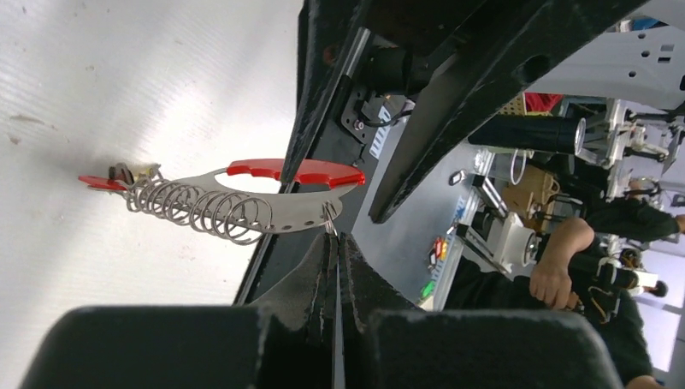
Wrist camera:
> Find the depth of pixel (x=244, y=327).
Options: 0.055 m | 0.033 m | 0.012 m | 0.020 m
0.033 m
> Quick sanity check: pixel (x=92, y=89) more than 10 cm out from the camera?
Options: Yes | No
Yes
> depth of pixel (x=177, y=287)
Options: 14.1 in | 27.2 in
14.1 in
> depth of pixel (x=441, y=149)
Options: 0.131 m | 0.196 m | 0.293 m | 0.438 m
0.131 m
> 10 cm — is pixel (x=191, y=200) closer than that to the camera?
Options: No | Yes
No
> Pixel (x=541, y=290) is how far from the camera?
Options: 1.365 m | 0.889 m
0.889 m
